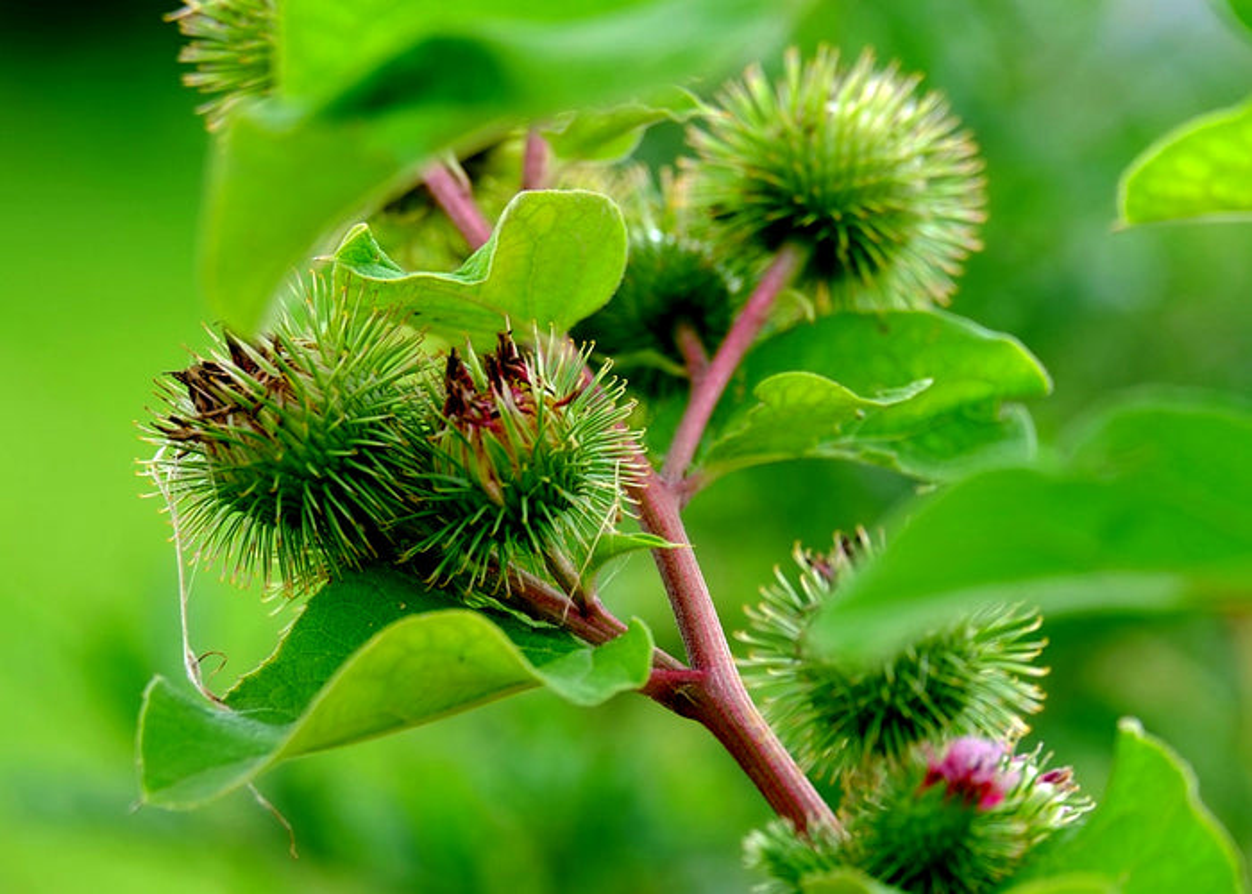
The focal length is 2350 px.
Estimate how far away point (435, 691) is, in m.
0.216
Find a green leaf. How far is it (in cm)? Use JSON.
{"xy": [365, 682], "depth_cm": 21.0}
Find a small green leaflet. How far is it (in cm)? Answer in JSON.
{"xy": [882, 397], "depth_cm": 26.0}
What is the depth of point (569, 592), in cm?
25.1
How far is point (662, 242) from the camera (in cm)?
30.0
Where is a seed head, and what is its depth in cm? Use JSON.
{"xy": [297, 442], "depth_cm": 25.0}
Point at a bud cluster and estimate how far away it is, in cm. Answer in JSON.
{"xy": [387, 449], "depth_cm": 25.3}
